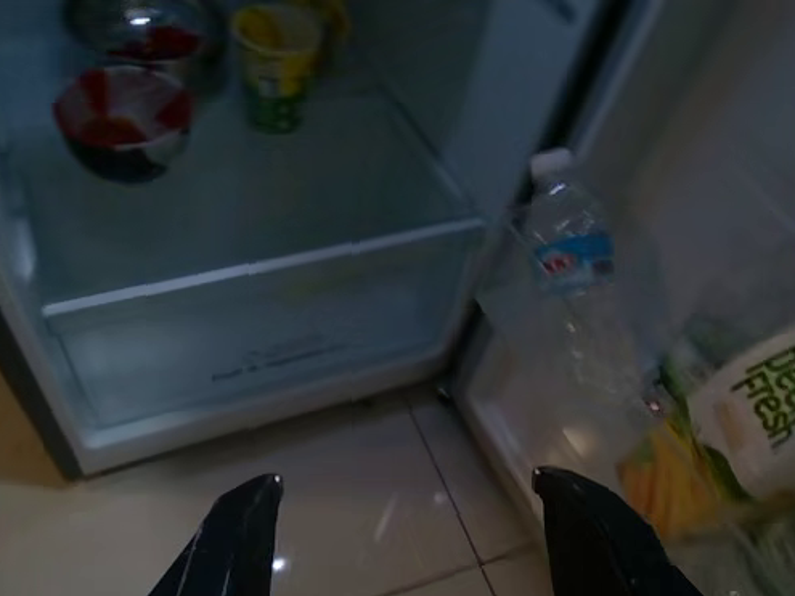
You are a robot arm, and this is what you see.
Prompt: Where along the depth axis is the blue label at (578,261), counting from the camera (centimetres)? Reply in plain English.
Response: From where the picture was taken, the blue label at (578,261) is about 42.2 centimetres away.

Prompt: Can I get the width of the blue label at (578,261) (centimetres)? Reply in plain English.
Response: The span of the blue label at (578,261) from edge to edge is 3.3 centimetres.

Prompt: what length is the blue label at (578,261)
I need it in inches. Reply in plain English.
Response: In real life, the blue label at (578,261) is about 1.9 inches long.

